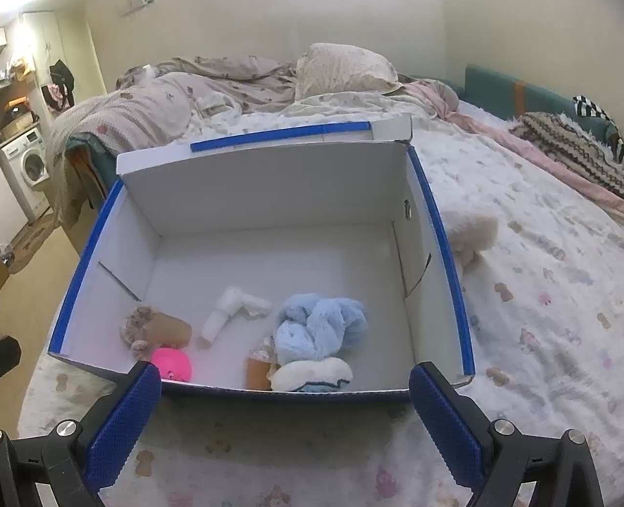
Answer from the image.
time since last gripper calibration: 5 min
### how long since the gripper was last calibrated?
It was last calibrated 5 minutes ago.

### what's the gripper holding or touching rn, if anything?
nothing

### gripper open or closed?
open

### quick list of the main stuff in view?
bed, cardboard box, blue cloth, pink round item, pillow, washing machine

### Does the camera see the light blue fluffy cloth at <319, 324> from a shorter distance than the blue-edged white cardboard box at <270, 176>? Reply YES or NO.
YES.

